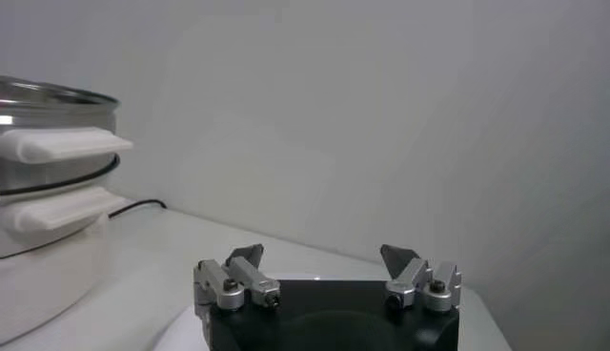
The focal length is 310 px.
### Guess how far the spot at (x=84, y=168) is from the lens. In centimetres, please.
30.0 cm.

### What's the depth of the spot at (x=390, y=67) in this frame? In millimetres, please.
486 mm.

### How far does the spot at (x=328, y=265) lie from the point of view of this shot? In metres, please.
0.520 m.

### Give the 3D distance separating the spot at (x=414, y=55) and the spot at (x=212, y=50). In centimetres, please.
34.3 cm.

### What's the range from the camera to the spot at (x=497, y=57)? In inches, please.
17.8 in.

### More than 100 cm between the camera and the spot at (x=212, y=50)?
Nope.

